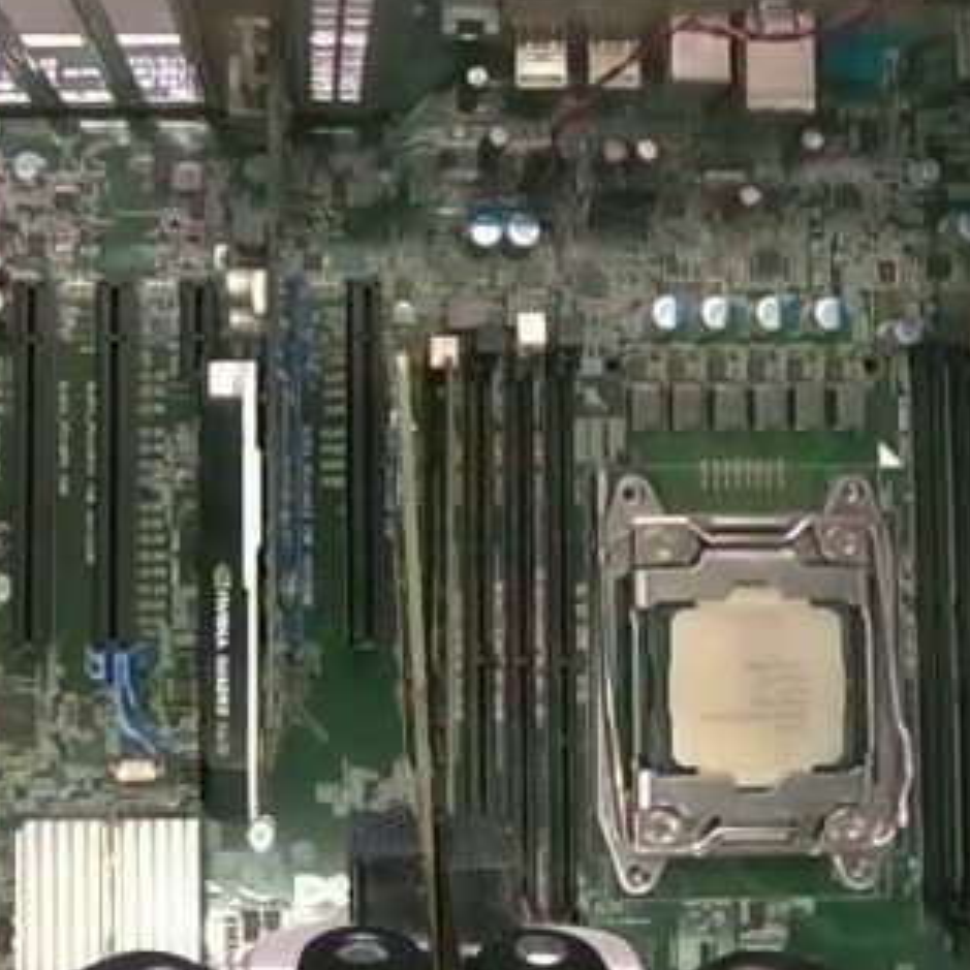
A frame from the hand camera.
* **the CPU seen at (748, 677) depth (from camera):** 11.8 inches
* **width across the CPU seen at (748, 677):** 1.8 inches
